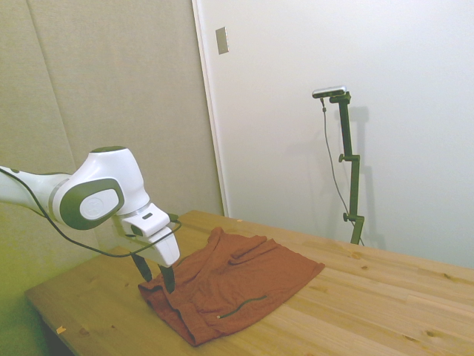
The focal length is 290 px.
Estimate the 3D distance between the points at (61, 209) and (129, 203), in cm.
12.3
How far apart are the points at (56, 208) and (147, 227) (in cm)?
15.9
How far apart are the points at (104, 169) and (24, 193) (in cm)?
15.1
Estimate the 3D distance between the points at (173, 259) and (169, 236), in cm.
5.0
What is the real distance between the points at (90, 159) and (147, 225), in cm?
16.5
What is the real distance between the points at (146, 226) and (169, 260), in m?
0.09
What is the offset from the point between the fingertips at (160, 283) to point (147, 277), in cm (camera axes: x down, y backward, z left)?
-1.0, -1.7, 3.7
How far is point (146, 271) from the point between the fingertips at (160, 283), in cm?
4.7
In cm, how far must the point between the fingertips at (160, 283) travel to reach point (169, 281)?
6.0
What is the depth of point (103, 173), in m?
0.54
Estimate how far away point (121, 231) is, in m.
0.61
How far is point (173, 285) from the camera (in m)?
0.68
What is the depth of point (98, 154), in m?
0.55
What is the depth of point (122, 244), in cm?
70.2
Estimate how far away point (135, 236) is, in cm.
62.1
